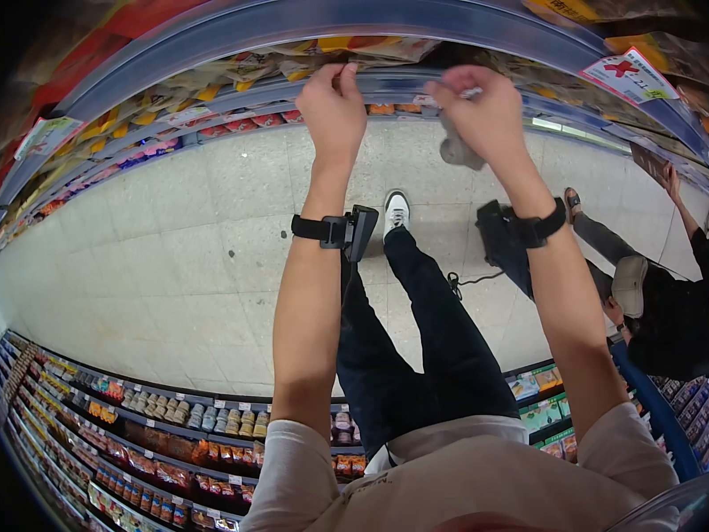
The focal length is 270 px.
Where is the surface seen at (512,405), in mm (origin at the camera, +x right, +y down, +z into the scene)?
(313, 286, 430)

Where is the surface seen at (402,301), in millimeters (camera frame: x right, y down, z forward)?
(238, 179, 1339)

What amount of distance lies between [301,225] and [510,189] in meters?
0.23

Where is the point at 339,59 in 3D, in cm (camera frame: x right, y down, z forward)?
(-2.5, -26.4, 27.4)

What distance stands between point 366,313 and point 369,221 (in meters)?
0.49

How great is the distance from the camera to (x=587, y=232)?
0.99 meters

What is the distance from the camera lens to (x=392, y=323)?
143.0 centimetres

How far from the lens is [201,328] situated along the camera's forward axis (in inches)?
57.23

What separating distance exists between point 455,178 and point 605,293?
2.669ft

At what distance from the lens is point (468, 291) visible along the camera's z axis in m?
1.42

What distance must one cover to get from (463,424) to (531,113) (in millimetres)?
813

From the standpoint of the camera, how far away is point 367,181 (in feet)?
3.66

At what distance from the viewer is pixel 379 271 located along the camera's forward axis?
1298 millimetres

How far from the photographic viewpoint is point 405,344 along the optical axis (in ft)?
4.88

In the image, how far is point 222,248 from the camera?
3.981 ft

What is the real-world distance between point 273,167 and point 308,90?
844mm

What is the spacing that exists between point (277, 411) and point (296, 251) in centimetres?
17.7

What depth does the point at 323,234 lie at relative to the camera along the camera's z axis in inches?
11.55
